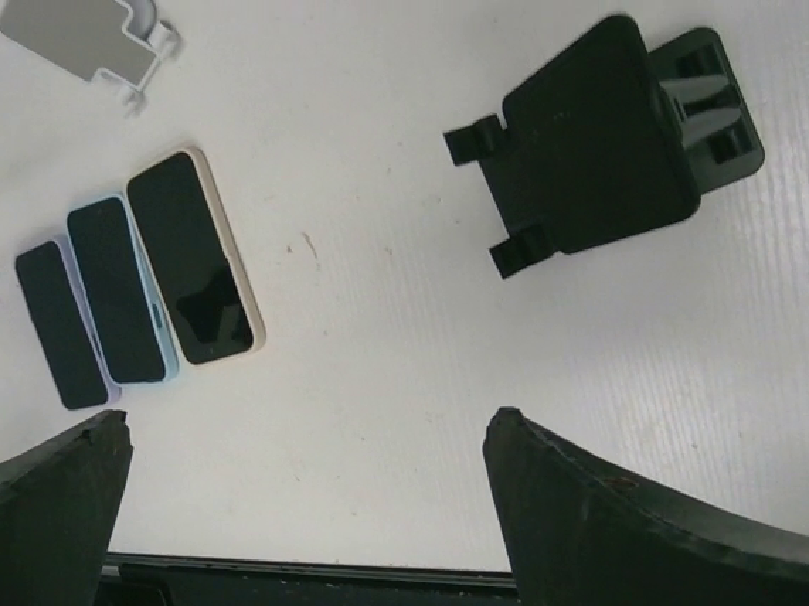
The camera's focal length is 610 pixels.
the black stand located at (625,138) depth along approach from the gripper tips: 10.1cm.
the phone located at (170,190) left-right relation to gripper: Left.
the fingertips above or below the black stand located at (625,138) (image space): Below.
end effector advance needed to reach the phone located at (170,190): 27.9cm.
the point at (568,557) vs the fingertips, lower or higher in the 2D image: Lower.
